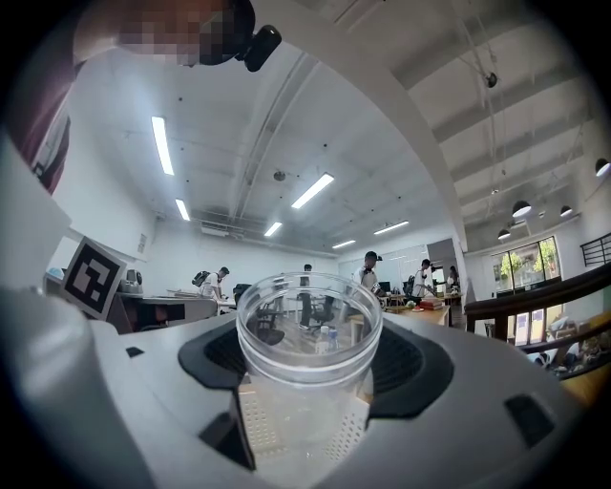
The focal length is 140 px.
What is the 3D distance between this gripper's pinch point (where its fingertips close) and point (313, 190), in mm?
2650

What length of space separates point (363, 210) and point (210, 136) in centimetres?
479.7

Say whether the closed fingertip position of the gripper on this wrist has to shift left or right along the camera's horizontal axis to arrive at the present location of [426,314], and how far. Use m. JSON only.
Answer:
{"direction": "right", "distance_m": 1.350}

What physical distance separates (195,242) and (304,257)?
4558 mm

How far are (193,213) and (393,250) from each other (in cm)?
756.2

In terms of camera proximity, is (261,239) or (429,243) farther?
(261,239)

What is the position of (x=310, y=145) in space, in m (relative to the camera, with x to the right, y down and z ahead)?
(0.016, -1.894, 2.524)

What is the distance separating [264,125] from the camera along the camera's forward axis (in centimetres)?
181.6

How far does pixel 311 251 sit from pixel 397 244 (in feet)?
12.140

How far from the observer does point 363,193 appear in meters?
4.015

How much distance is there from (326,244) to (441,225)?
494.2cm

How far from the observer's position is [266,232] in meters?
4.599

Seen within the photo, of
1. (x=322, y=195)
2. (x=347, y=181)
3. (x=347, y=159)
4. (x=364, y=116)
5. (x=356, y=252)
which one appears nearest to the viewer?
(x=364, y=116)

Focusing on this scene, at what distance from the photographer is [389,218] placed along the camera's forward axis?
536.3 cm

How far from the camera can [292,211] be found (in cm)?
504.5

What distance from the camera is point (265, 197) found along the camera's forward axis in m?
4.148

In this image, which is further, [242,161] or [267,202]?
[267,202]

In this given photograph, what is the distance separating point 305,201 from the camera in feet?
9.643

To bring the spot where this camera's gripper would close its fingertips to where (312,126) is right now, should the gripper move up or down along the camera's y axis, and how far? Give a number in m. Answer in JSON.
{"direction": "up", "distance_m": 2.067}

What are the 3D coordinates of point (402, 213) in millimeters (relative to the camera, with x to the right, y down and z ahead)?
(3527, -1113, 4939)

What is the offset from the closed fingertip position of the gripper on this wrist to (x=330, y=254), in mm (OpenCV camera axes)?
(1044, 540, 7023)

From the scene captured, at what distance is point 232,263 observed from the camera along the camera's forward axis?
16.543ft

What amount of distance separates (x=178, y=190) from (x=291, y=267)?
497.5cm

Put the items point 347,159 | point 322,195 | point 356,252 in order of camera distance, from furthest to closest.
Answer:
point 356,252, point 322,195, point 347,159

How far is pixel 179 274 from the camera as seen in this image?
3.920 metres

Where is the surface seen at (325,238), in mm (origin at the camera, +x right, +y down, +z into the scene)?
(762, -217, 7240)

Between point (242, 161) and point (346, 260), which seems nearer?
point (242, 161)
